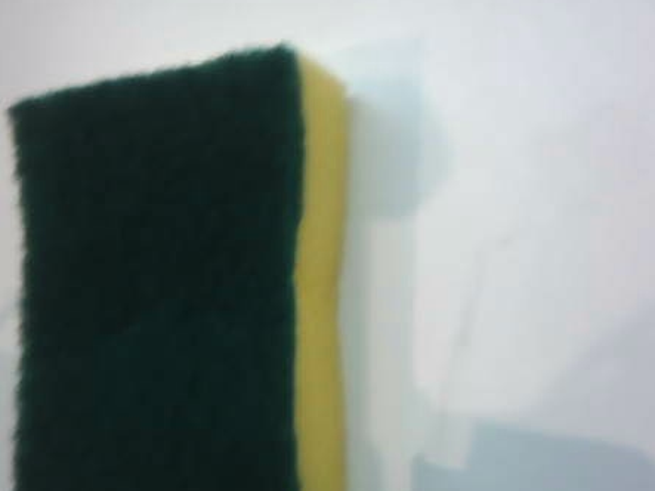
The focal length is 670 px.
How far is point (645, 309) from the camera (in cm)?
12.6
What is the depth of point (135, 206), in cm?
14.4
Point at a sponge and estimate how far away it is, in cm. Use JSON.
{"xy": [181, 400], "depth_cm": 13.9}
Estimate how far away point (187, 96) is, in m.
0.14
